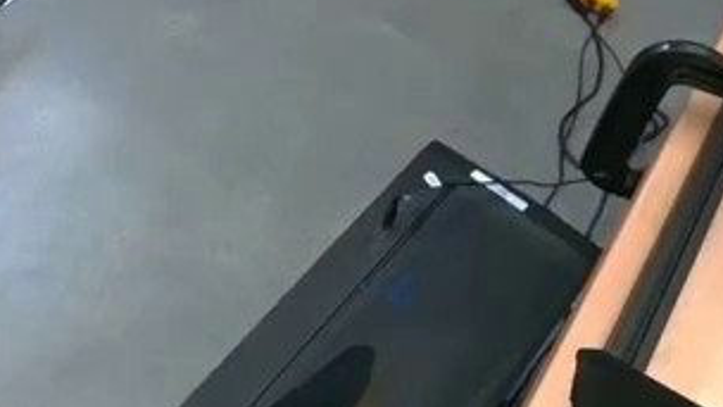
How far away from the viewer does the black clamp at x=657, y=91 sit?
About 0.46 m
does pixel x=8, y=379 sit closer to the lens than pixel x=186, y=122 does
Yes
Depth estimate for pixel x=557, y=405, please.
About 0.35 m
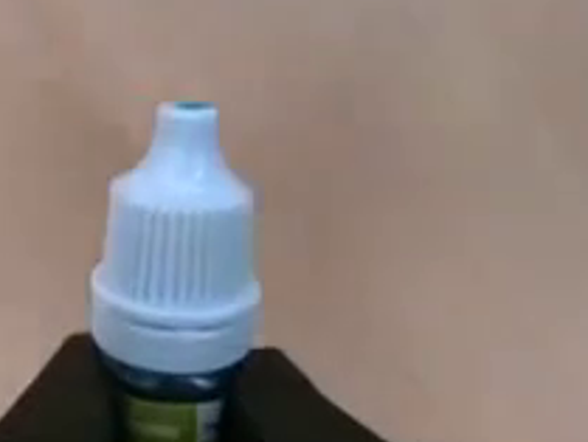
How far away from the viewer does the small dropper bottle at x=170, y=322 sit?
About 0.09 m
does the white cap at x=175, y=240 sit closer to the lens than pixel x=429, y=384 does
Yes
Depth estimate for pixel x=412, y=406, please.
About 0.14 m
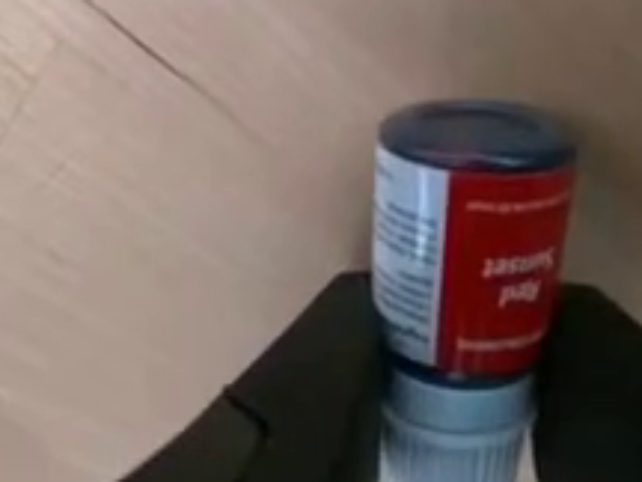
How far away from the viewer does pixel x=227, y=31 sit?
About 0.10 m
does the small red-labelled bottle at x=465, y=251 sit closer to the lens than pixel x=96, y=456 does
Yes
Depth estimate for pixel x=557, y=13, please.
About 0.09 m
